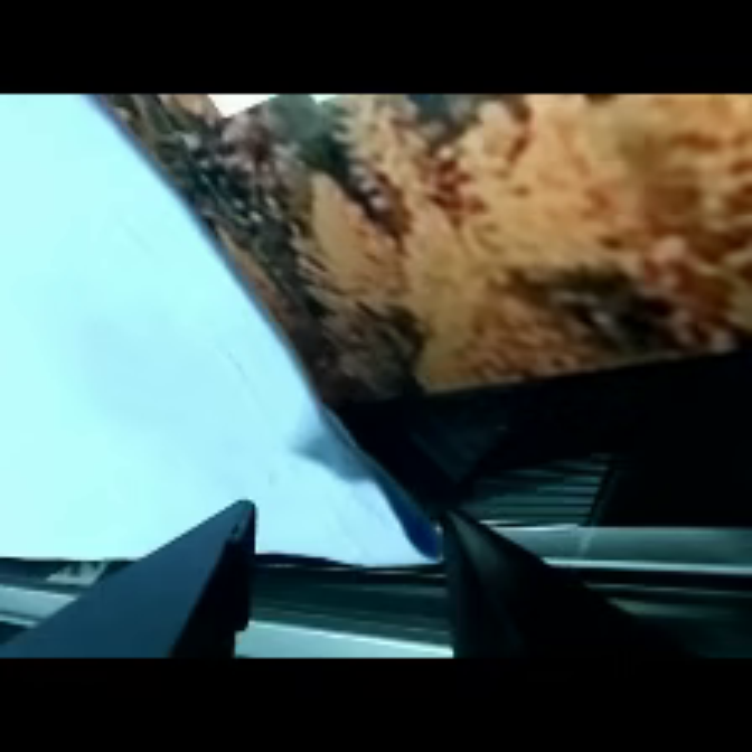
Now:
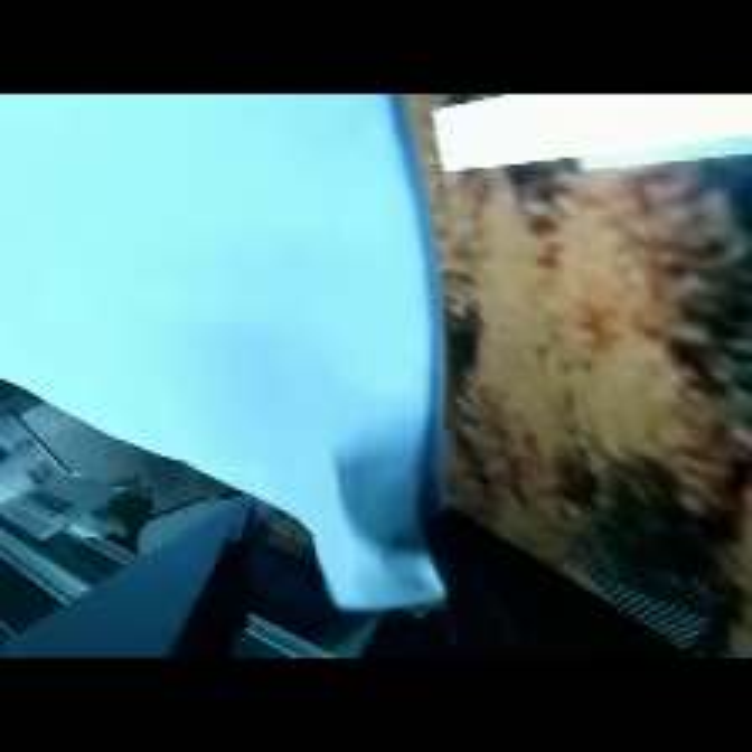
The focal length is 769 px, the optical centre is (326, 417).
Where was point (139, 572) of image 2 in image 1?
on the gripper
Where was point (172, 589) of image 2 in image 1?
on the gripper
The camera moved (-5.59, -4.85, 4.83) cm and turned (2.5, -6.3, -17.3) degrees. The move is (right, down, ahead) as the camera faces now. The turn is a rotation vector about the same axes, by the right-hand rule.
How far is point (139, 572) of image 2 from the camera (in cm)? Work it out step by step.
Match in image 1: it moves with the camera, so can't triangulate
Depth ≈ 12.4 cm
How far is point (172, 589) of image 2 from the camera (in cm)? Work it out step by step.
Match in image 1: it moves with the camera, so can't triangulate
Depth ≈ 11.6 cm
